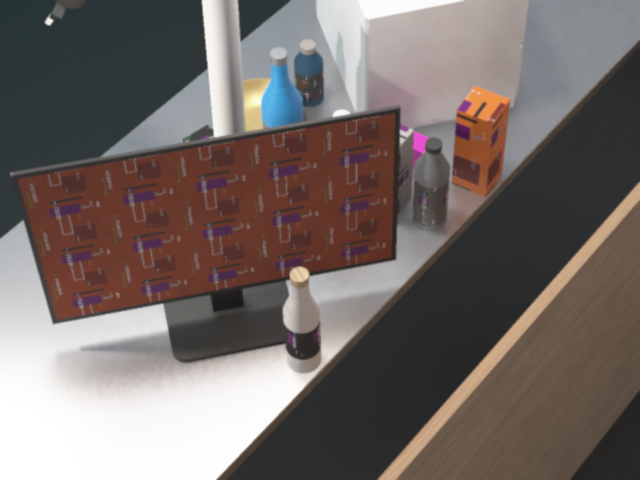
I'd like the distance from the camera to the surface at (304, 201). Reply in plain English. Estimated at 2.27 meters.
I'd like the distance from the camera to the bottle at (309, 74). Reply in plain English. Estimated at 2.72 meters.
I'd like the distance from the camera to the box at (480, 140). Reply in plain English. Estimated at 2.52 meters.
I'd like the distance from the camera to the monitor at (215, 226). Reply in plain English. Estimated at 2.26 meters.
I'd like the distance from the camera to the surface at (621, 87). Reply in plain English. Estimated at 3.69 meters.
